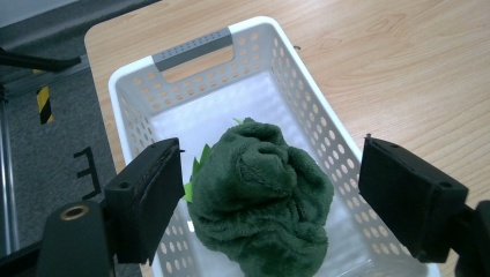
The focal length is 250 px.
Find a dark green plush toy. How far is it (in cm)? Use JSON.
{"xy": [260, 193], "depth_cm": 16.6}
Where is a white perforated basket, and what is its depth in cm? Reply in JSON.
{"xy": [193, 49], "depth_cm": 24.3}
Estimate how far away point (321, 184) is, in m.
0.20
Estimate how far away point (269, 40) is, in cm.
26.6
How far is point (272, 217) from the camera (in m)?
0.18
